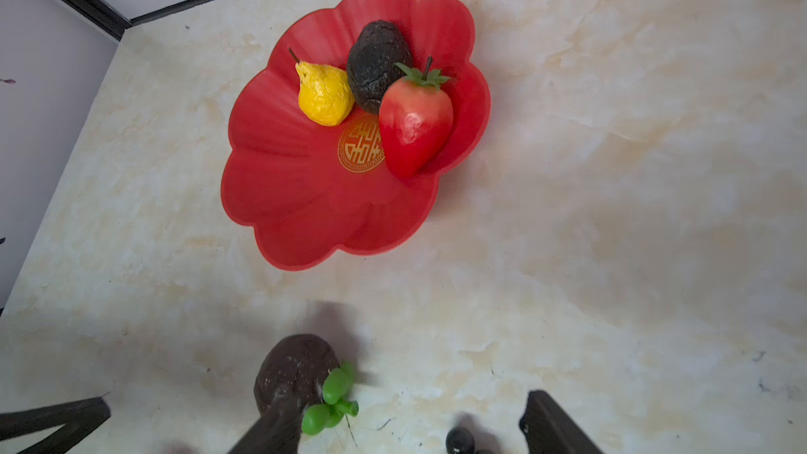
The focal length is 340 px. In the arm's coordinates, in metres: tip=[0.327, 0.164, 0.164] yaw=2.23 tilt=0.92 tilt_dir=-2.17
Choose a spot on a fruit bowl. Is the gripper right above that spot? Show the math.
Fruit bowl: pixel (309, 185)
Going straight down, the gripper lands at: (497, 391)
Offset right in the image: about -0.166 m
Offset up in the image: about 0.170 m
Image right, in the arm's axes = (cos(yaw), sin(yaw)) = (cos(2.23), sin(2.23)) = (-0.612, 0.790)
Image up, in the arm's axes = (-sin(yaw), cos(yaw)) = (-0.790, -0.612)
Move = offset right * image right + offset up * image up = -0.166 * (-0.612, 0.790) + 0.170 * (-0.790, -0.612) = (-0.033, -0.235) m
Goal = tip + move = (0.327, 0.164) + (-0.033, -0.235) = (0.294, -0.071) m
Length of the move = sqrt((-0.033)^2 + (-0.235)^2) = 0.237 m
Lined up (within 0.02 m)? 0.237 >= 0.02, so no
